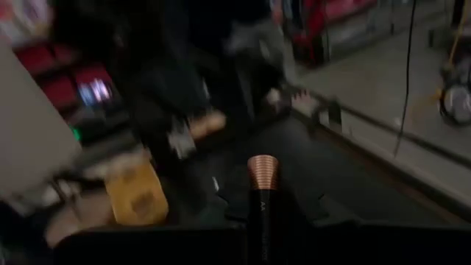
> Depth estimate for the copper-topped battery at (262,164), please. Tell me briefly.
Depth: 10 cm.
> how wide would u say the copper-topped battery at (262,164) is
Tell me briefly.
1 cm wide.
